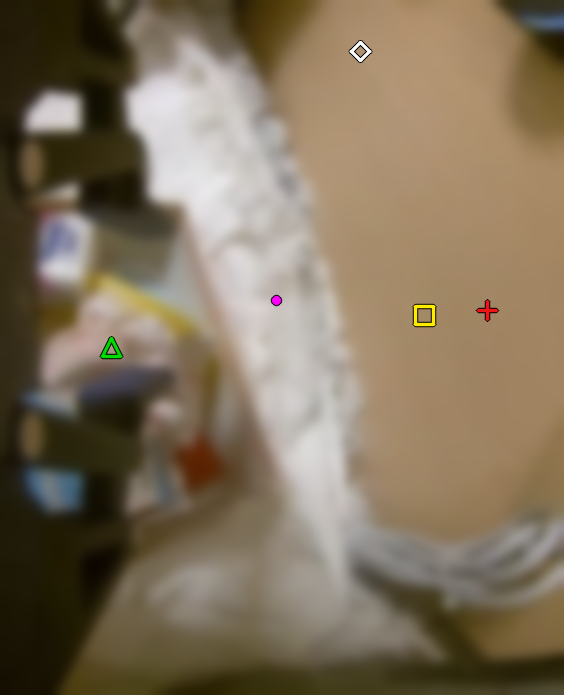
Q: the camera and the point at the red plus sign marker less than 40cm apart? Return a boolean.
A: True
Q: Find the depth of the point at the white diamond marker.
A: 29.9cm
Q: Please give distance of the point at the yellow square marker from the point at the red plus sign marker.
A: 4.5cm
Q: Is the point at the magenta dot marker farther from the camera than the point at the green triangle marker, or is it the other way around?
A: The point at the magenta dot marker
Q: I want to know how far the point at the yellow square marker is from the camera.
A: 27.7cm
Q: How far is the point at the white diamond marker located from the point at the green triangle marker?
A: 28.7cm
